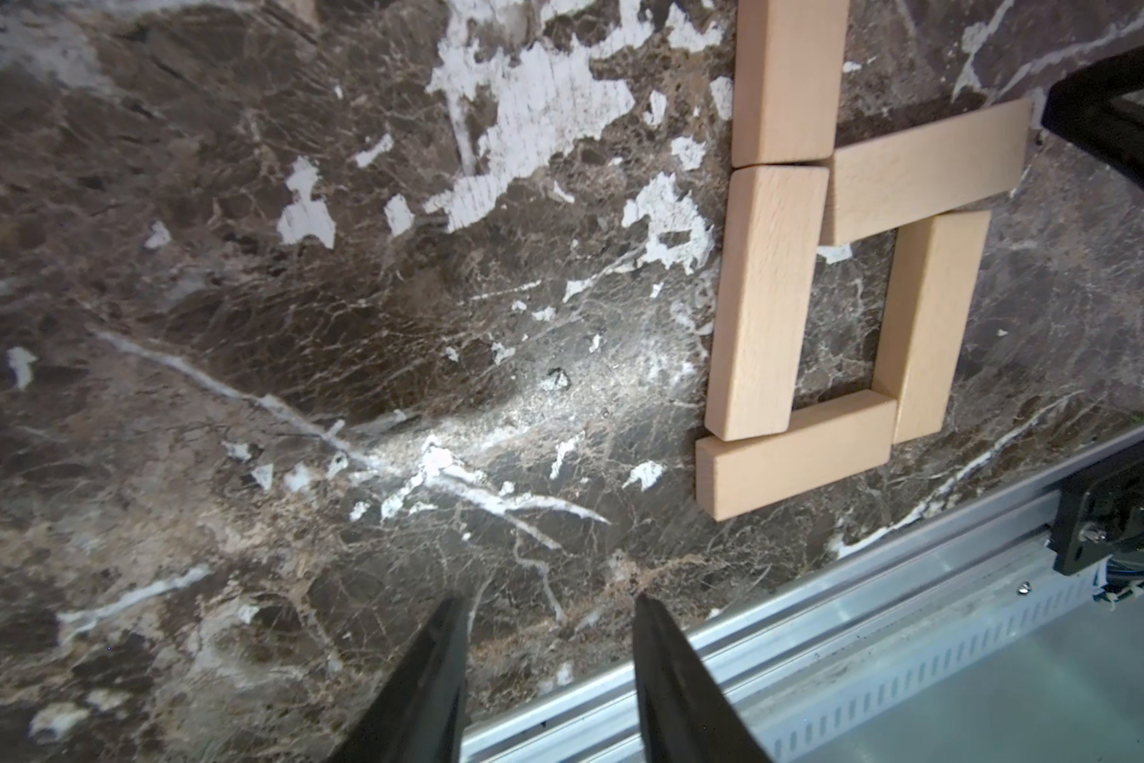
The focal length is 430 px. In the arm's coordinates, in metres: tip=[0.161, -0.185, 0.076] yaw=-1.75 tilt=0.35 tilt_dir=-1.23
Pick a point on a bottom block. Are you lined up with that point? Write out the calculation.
Bottom block: at (834, 443)
Going straight down, the gripper lands at: (498, 476)
Error right in the picture ≈ 0.140 m
Error up in the picture ≈ -0.001 m
Picture right, in the arm's axes = (cos(yaw), sin(yaw)) = (cos(-1.75), sin(-1.75)) = (-0.178, -0.984)
Picture up, in the arm's axes = (-sin(yaw), cos(yaw)) = (0.984, -0.178)
Move = error right × picture right + error up × picture up = 0.140 × (-0.178, -0.984) + (-0.001) × (0.984, -0.178) = (-0.026, -0.138) m
Target = tip + move = (0.161, -0.185) + (-0.026, -0.138) = (0.135, -0.323) m
Length of the move = √((-0.026)² + (-0.138)²) = 0.140 m
Lined up (within 0.02 m)? 0.140 ≥ 0.02, so no
